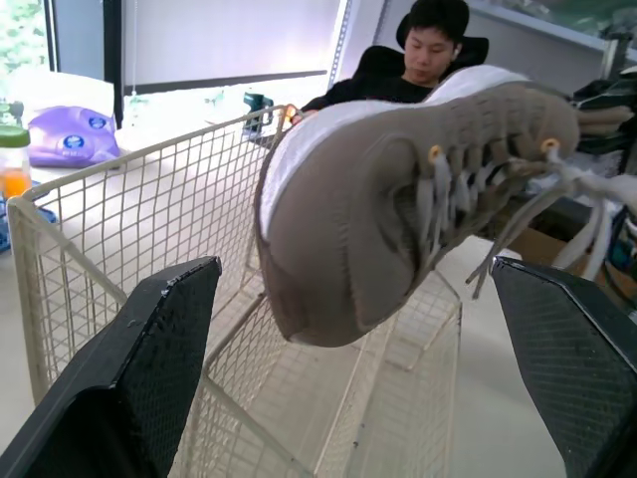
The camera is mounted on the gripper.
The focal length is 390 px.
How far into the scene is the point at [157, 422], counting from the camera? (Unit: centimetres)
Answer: The photo places the point at [157, 422] at a depth of 6.6 cm.
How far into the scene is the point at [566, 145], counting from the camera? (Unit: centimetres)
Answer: The photo places the point at [566, 145] at a depth of 19.4 cm.
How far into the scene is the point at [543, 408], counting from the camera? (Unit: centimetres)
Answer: The photo places the point at [543, 408] at a depth of 7.8 cm.
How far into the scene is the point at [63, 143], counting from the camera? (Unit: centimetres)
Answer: The photo places the point at [63, 143] at a depth of 53.4 cm.
